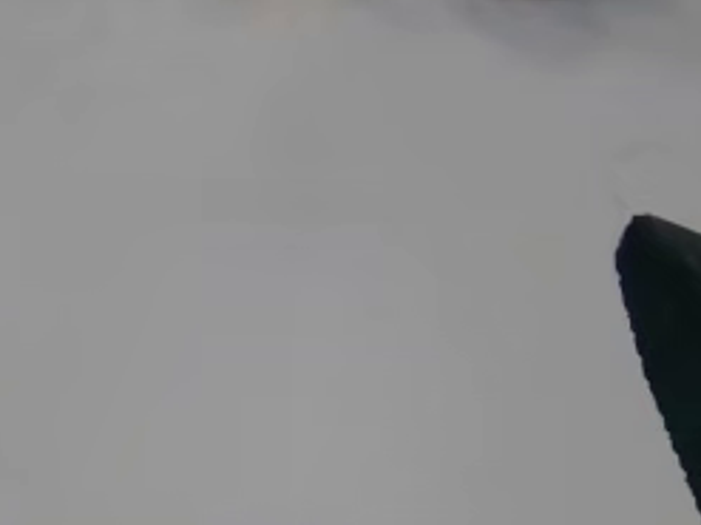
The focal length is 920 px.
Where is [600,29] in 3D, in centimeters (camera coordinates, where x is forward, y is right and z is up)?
(51.1, 12.7, 12.1)

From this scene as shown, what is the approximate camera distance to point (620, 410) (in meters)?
0.311

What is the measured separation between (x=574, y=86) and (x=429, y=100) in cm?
7.6

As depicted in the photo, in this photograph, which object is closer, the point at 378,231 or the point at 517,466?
the point at 517,466

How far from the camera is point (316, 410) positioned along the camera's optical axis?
28.6 centimetres

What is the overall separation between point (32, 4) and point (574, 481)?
33.7 cm

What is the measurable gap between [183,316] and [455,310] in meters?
0.095

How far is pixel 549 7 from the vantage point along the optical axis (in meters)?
0.522

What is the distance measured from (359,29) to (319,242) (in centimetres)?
17.0

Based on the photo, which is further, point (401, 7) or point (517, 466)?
point (401, 7)

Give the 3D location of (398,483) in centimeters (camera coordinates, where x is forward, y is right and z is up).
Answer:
(27.1, 1.3, -6.4)

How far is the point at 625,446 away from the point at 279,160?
0.559ft

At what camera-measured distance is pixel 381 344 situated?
0.313 m

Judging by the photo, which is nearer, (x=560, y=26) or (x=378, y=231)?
(x=378, y=231)

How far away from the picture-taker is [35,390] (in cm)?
27.0

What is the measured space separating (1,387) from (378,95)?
23.0cm

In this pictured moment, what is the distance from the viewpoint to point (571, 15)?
0.520 m

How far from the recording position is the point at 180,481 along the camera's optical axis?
257 millimetres

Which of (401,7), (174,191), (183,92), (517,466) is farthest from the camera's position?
(401,7)

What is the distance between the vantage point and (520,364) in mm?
317

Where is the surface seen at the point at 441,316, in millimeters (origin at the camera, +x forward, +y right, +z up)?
(328, 30, -19)

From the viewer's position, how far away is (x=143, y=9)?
45.7 cm

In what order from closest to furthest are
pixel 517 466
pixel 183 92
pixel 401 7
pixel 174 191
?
pixel 517 466 → pixel 174 191 → pixel 183 92 → pixel 401 7
